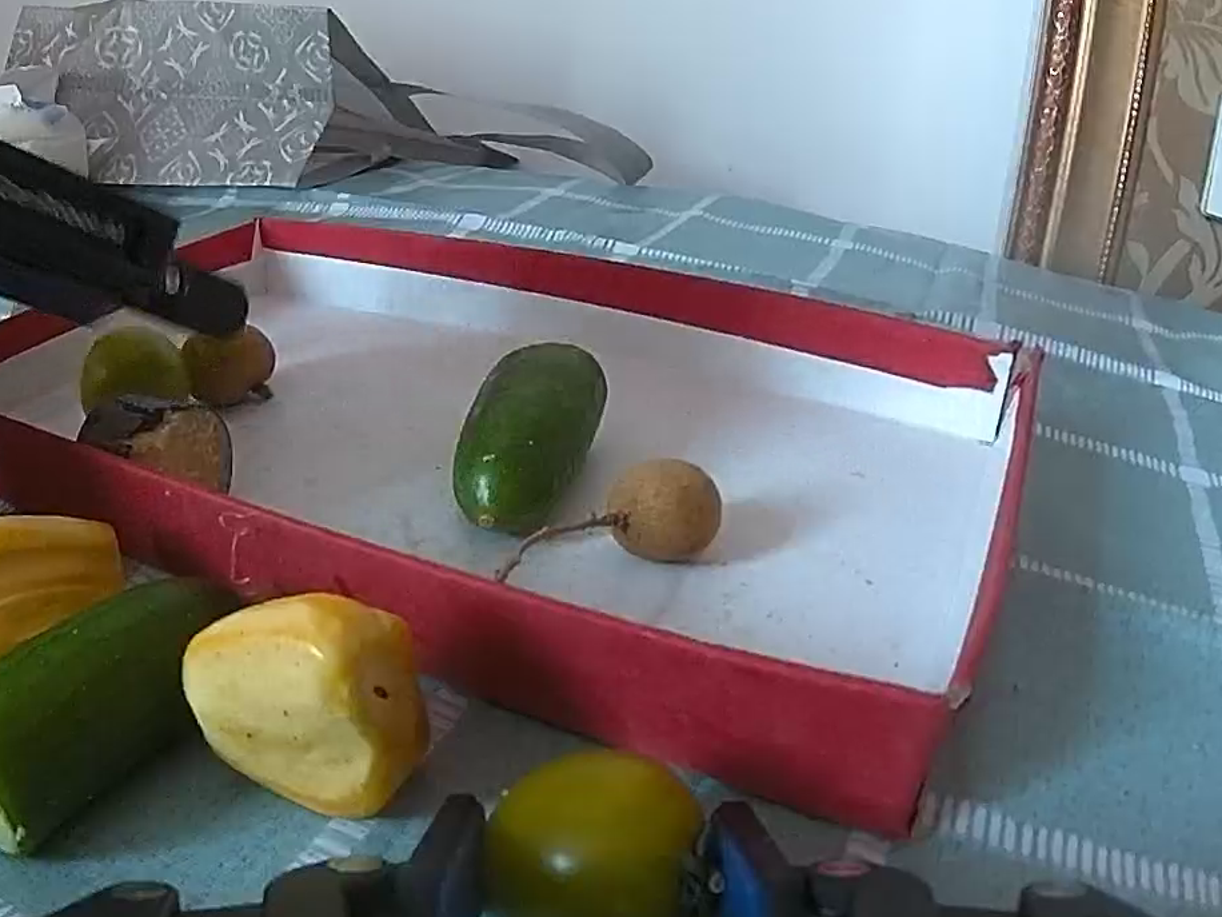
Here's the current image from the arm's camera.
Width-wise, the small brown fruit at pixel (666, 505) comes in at 1 inch.
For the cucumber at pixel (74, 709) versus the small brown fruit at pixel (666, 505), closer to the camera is the cucumber.
